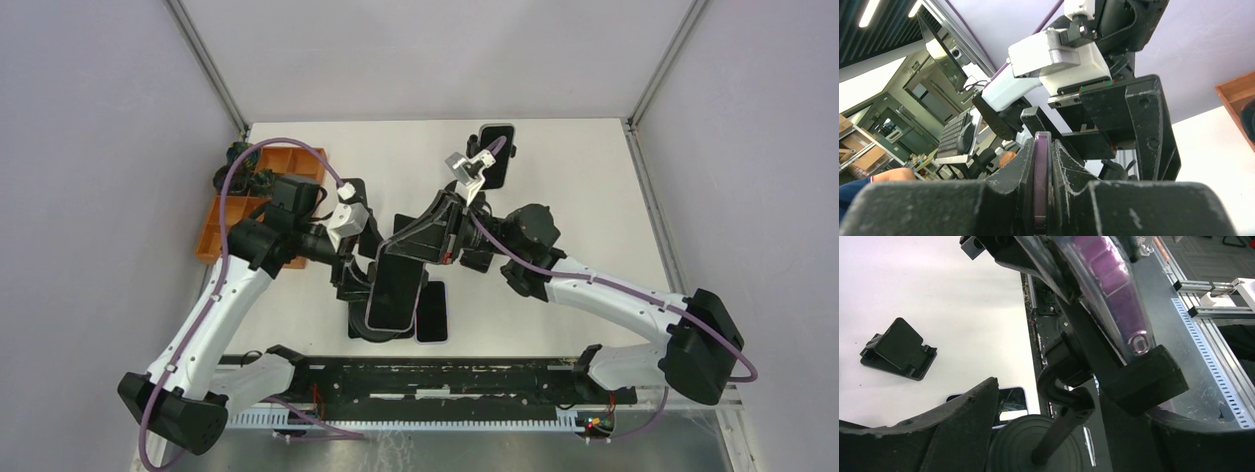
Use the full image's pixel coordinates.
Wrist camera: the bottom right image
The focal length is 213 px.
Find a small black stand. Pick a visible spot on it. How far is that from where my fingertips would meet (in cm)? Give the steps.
Where the fingertips would meet: at (1047, 381), depth ≈ 14.9 cm
Small black stand: at (897, 350), depth ≈ 35.0 cm
Forward = object depth − fingertip depth = 35.0 − 14.9 = 20.1 cm
Right of the fingertips ≈ -25.2 cm
Down from the fingertips ≈ -2.6 cm
Distance = √(forward² + right² + down²) = √(20.1² + (-25.2)² + (-2.6)²) = 32.3 cm
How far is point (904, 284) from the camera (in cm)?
49.6
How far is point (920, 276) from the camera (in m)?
0.516
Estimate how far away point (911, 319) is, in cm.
45.7
